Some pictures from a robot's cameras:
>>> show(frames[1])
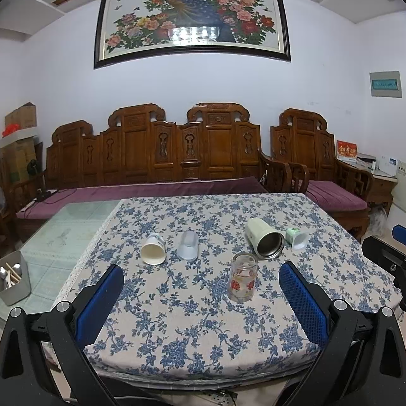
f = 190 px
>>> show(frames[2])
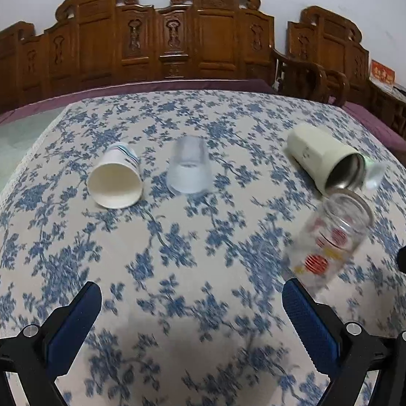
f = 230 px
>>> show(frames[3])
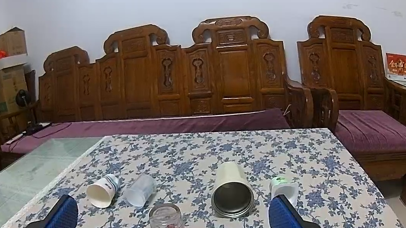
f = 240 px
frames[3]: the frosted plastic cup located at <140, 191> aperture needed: 5.7 cm.
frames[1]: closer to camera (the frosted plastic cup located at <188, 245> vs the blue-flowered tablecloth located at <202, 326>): The blue-flowered tablecloth.
